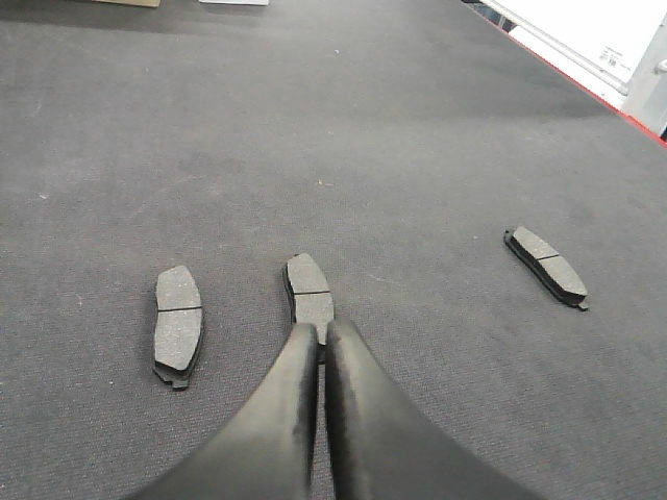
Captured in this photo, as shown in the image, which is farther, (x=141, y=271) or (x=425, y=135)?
(x=425, y=135)

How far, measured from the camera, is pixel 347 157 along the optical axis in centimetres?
64.1

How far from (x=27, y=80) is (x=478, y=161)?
1.936 ft

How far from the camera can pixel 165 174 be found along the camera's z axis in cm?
54.9

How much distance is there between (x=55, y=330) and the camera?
1.252 ft

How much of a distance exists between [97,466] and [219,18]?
0.817m

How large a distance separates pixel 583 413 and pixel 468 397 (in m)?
0.094

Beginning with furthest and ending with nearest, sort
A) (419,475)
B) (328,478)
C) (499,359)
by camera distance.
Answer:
(499,359) > (328,478) > (419,475)

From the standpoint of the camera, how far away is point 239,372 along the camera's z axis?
0.381m

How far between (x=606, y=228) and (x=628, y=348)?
7.65 inches

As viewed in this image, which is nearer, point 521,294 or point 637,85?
point 521,294

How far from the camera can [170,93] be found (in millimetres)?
689

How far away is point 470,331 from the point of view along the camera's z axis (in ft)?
1.484

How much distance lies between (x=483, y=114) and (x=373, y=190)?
1.071 feet

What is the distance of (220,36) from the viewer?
2.861 feet

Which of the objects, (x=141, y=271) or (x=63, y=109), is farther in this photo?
(x=63, y=109)

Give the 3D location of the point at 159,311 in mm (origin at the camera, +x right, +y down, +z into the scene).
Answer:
(-123, 64, 396)

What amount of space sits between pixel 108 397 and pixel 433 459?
33.3cm

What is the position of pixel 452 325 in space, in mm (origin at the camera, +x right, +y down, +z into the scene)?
(116, 85, 454)

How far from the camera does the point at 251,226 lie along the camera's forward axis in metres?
0.508

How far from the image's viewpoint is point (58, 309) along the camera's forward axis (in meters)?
0.396

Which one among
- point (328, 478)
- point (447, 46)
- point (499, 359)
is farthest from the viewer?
point (447, 46)

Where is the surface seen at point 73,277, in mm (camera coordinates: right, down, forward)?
(-201, 40, 422)
